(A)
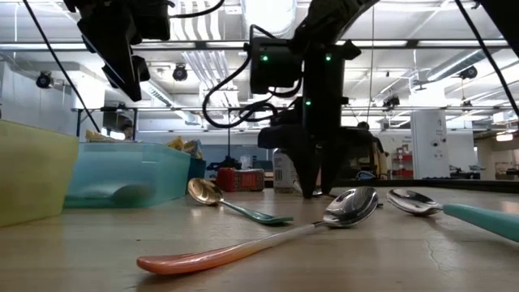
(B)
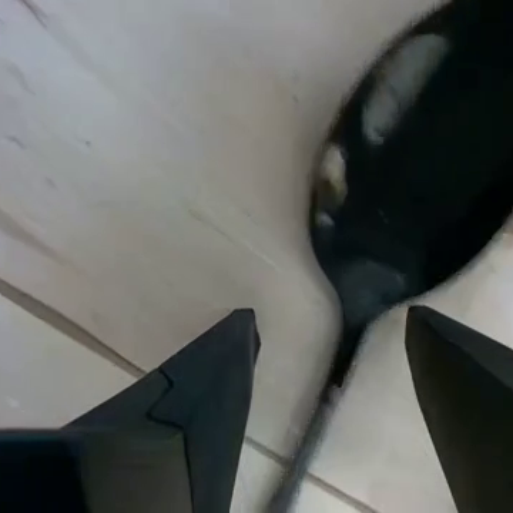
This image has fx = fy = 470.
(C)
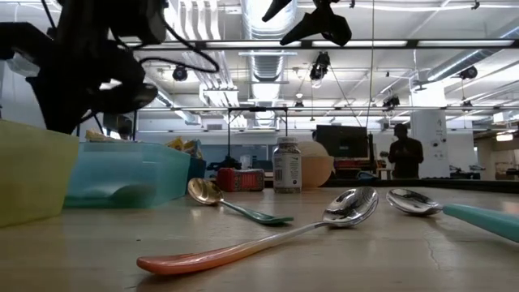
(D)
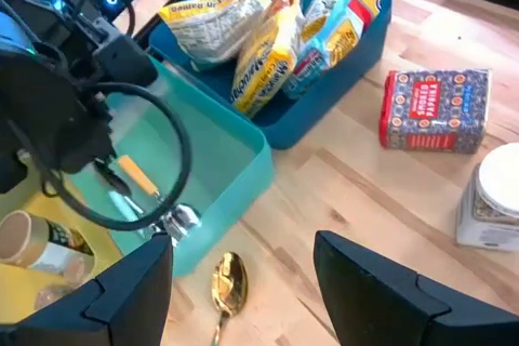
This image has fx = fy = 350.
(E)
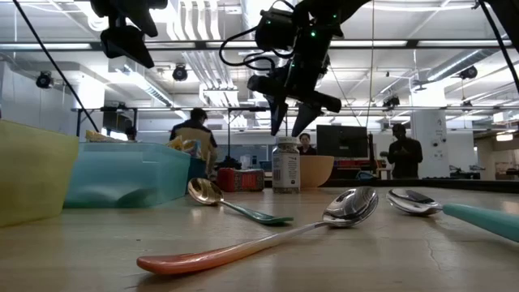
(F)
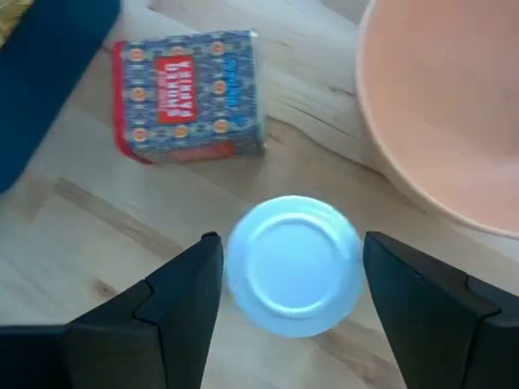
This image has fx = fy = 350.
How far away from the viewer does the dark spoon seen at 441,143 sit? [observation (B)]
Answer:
9.2 cm.
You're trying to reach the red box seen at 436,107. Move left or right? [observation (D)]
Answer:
Right, I think.
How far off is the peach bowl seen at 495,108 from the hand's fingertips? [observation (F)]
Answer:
Around 17.7 cm to the peach bowl seen at 495,108.
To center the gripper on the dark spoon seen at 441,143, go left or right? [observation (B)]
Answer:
That's right.
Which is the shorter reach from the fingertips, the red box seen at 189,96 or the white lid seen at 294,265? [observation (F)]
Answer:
Nearer: the white lid
